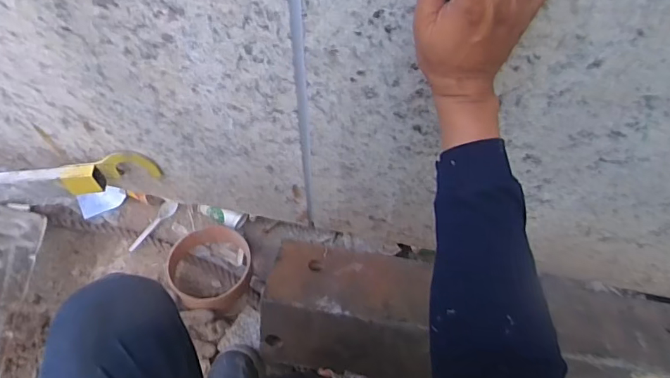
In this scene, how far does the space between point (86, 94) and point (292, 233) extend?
0.494 metres

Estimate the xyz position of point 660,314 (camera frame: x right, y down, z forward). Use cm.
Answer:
(56.4, 21.7, 81.2)

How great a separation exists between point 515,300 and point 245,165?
0.488 metres

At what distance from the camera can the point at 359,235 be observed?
896 millimetres

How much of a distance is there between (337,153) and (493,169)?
288mm

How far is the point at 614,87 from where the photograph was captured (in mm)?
449

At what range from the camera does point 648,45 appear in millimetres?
401

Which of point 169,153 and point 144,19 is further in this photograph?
point 169,153

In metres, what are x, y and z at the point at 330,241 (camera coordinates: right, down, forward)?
(-0.010, 0.109, 0.966)

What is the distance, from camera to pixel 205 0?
464 mm

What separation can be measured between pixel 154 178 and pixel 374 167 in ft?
1.405

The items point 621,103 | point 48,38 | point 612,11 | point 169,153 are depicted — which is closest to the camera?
point 612,11

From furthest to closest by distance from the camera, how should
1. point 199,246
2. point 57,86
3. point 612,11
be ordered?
point 199,246 → point 57,86 → point 612,11

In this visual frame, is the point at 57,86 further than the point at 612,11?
Yes

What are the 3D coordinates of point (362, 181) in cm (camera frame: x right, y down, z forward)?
(4.2, -1.2, 71.1)

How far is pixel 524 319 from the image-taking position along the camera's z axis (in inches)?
14.66

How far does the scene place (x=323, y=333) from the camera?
0.767m

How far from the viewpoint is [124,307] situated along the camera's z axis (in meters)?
0.467

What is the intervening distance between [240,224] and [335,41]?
0.595 m

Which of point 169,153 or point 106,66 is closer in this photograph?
point 106,66

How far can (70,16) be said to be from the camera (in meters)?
0.529

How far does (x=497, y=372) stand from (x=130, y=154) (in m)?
0.671

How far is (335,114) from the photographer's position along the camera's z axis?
58.3cm
